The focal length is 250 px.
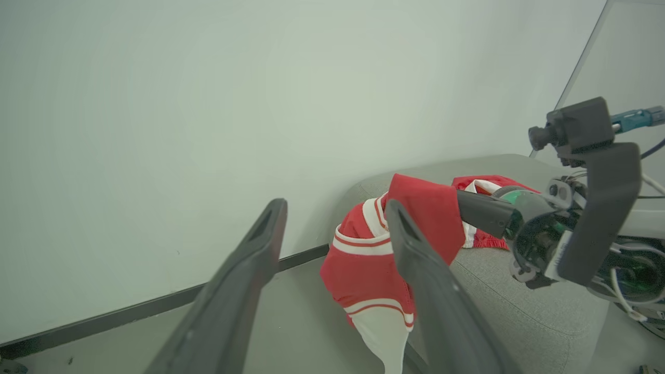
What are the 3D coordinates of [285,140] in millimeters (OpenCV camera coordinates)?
(-106, -133, 560)

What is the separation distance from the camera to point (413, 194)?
21.4 cm

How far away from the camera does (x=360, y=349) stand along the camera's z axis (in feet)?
2.00

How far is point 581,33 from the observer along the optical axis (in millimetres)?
1042

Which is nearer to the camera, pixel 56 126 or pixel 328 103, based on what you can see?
pixel 56 126

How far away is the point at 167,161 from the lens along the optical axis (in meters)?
0.45

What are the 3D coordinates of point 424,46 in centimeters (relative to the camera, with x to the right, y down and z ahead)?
(23.2, -39.4, 63.2)

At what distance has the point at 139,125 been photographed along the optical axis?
1.311 feet

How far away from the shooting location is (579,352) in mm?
352

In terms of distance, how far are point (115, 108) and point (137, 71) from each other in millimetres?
66

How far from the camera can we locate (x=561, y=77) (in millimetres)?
1150

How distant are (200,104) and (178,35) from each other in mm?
105

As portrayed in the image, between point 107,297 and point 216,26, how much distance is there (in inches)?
22.65

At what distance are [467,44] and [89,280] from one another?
42.55 inches

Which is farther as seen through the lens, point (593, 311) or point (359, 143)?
point (359, 143)

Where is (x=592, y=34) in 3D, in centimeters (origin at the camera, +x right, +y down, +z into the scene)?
(117.1, -75.6, 105.7)

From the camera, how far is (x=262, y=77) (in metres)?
0.47

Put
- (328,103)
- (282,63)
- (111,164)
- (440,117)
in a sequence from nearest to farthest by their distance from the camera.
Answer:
(111,164), (282,63), (328,103), (440,117)

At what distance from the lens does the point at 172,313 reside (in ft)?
1.95

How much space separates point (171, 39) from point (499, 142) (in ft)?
4.18

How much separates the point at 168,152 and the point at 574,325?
721mm

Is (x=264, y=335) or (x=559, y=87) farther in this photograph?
(x=559, y=87)

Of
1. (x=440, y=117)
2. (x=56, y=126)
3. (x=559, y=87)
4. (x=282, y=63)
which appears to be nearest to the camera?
(x=56, y=126)
